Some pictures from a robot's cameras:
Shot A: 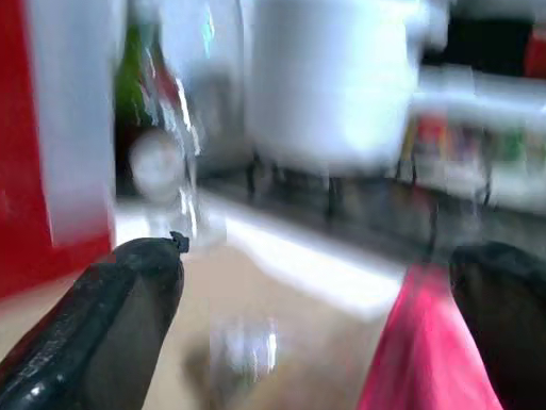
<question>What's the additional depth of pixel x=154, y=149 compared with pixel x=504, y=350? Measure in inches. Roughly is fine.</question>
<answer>11 inches</answer>
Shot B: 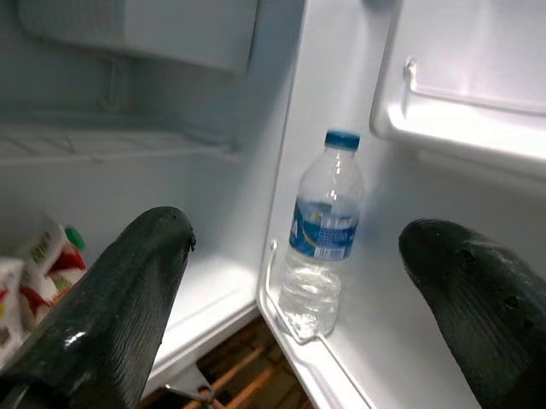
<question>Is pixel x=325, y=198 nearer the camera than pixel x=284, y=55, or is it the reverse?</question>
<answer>pixel x=325, y=198</answer>
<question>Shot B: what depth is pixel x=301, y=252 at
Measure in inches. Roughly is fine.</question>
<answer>13 inches</answer>
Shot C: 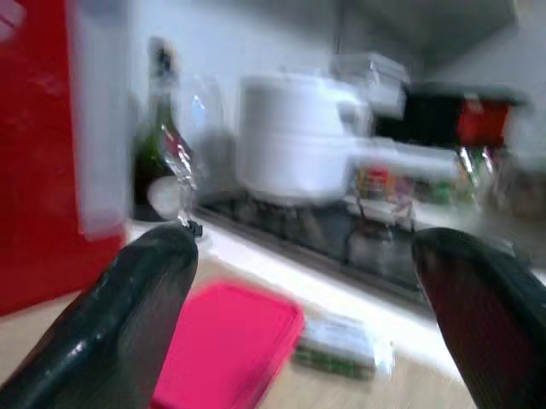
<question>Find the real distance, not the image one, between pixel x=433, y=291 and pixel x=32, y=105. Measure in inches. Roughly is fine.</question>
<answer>10 inches</answer>
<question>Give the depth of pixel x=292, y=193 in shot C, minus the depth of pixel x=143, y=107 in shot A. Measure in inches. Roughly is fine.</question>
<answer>6 inches</answer>
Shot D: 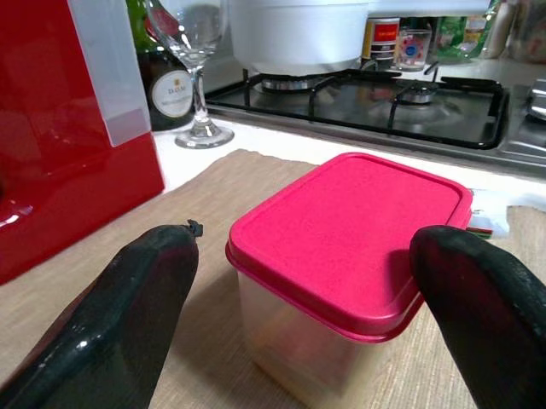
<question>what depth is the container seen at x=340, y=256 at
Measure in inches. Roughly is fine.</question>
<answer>4 inches</answer>
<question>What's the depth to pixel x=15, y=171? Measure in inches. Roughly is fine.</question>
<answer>7 inches</answer>
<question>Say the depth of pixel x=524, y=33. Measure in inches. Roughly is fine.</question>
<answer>27 inches</answer>
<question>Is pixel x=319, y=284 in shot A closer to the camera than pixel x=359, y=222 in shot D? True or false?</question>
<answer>false</answer>
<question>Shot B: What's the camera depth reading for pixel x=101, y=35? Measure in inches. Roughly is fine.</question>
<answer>13 inches</answer>
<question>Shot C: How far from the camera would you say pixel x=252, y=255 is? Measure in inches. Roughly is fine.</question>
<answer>16 inches</answer>
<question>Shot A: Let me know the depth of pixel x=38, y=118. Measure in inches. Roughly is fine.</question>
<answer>8 inches</answer>
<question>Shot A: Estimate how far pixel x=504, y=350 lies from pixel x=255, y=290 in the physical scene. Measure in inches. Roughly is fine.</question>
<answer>8 inches</answer>
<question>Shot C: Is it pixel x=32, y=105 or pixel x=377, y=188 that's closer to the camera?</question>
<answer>pixel x=32, y=105</answer>
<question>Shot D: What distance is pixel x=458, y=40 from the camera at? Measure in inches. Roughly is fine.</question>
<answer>26 inches</answer>
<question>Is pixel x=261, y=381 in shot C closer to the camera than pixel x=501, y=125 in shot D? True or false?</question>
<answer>true</answer>
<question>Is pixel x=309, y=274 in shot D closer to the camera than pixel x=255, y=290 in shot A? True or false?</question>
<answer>true</answer>
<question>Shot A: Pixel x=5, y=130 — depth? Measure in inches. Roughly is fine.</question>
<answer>7 inches</answer>
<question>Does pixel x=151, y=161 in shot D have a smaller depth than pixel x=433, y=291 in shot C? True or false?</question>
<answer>false</answer>
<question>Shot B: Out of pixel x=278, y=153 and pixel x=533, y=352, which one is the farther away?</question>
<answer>pixel x=278, y=153</answer>
